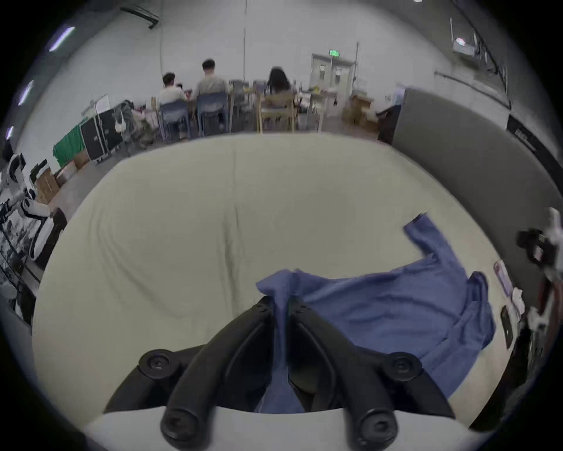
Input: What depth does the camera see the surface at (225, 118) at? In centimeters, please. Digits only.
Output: 236
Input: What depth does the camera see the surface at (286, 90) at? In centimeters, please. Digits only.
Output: 184
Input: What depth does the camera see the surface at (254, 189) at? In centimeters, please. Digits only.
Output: 46
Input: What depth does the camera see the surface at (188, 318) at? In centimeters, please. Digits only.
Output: 22
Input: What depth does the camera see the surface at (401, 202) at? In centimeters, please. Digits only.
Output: 47
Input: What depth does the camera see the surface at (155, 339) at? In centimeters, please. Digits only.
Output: 18
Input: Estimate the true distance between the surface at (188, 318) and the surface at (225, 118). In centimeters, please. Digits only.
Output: 304
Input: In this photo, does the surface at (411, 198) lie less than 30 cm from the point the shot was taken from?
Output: No
